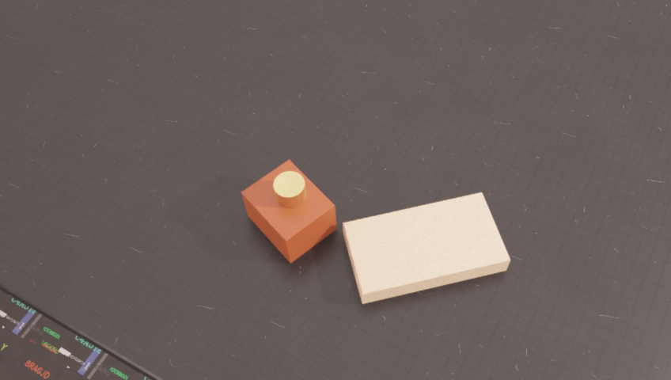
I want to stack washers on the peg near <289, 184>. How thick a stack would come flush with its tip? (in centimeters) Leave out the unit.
2

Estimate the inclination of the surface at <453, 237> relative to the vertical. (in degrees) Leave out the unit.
90

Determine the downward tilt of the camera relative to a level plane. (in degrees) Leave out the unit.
57

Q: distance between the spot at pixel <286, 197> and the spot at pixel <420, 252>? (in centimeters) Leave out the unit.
13

